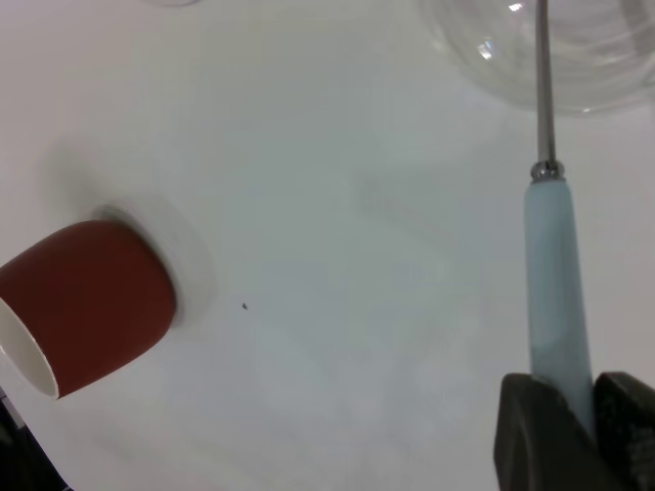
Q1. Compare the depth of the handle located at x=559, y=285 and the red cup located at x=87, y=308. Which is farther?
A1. The red cup is the farther one.

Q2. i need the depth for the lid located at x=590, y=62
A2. The camera is 17.5cm from the lid located at x=590, y=62.

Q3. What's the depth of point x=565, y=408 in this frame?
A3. Looks like 10.7cm.

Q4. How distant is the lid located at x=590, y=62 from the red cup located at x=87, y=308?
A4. The distance is about 28.3cm.

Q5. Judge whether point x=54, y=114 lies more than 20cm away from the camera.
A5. yep

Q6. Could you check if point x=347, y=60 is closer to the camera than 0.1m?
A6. nope

